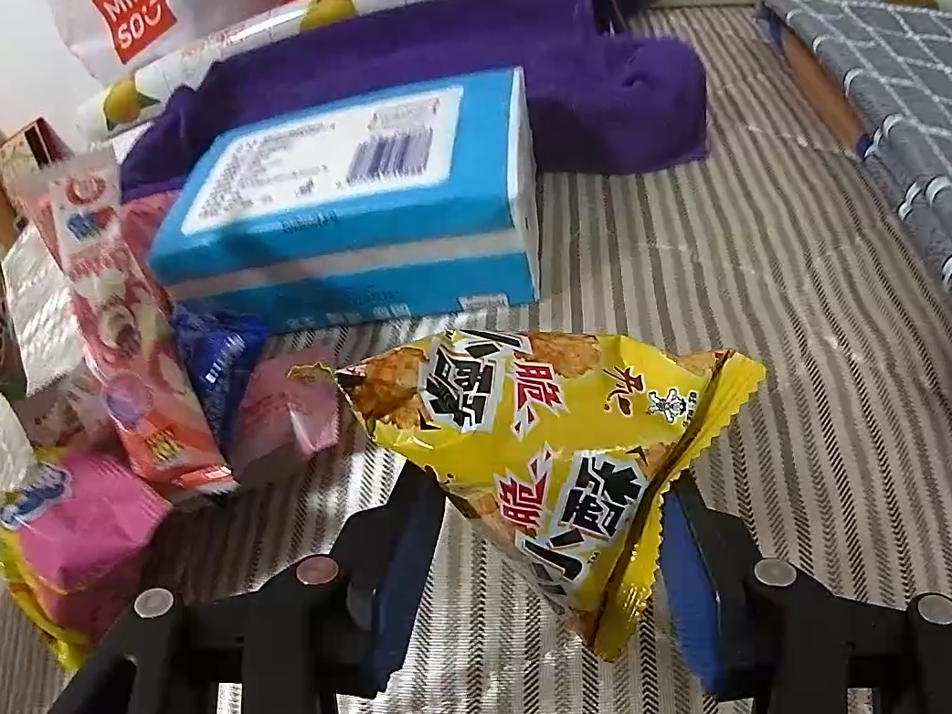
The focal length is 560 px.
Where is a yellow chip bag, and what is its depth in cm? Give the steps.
Pixel: (558, 439)
Edge pixels: (379, 355), (659, 499)
Apparent size = √((659 - 379)² + (499 - 355)²) = 315 px
Actual size ≈ 6.0 cm
Distance = focal length × actual size / apparent size = 560 × 6.0 / 315 = 10.7 cm
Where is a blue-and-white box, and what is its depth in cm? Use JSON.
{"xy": [386, 203], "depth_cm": 17.6}
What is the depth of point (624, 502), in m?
0.10
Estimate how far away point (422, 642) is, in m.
0.14
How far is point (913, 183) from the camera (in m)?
0.20
